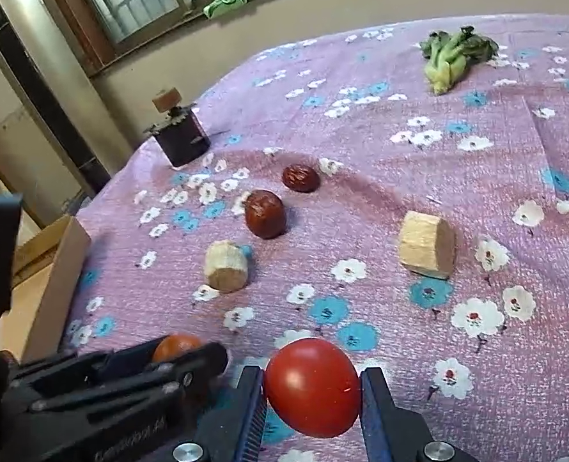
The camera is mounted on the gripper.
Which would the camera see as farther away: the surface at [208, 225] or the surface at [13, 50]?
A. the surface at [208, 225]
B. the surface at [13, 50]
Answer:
B. the surface at [13, 50]
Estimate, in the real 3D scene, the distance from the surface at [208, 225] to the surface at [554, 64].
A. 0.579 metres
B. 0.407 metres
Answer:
B. 0.407 metres
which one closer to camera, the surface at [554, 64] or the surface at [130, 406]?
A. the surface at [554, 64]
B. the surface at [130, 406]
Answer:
B. the surface at [130, 406]
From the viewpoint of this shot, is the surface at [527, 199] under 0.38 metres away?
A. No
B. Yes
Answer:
B. Yes
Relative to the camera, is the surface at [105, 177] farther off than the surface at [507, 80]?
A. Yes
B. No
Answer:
A. Yes
